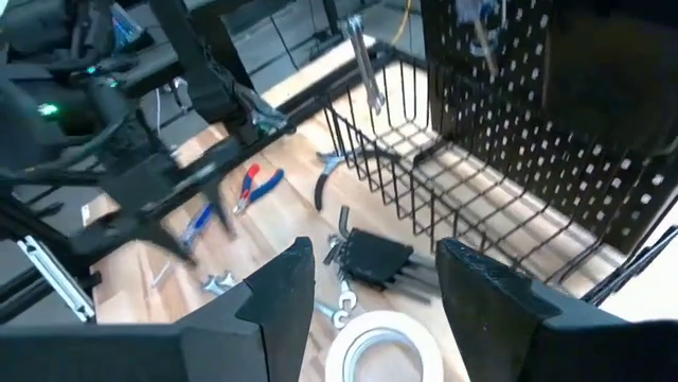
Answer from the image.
The camera is separated from the tape roll located at column 382, row 356 by 38 cm.
Taking depth into account, the peg board located at column 530, row 96 and the spot at pixel column 411, row 229 are 22 cm apart.
The range offset of the spot at pixel column 376, row 33 beyond the spot at pixel column 274, row 101 is 189 cm.
The range from the camera to the peg board located at column 530, row 96 is 34 cm.
The depth of the spot at pixel column 345, row 260 is 43 cm.
